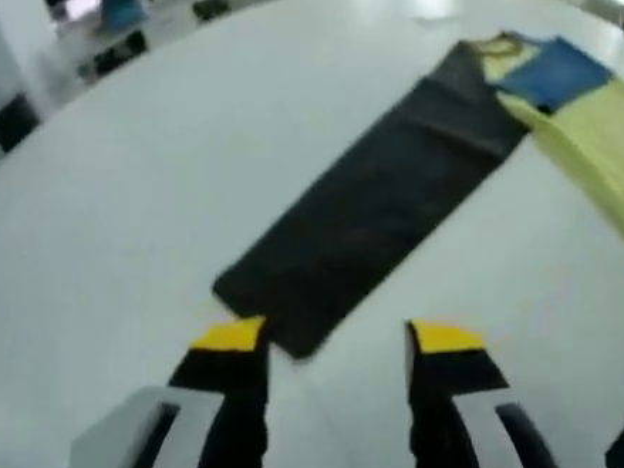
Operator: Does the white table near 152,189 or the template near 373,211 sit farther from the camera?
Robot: The white table.
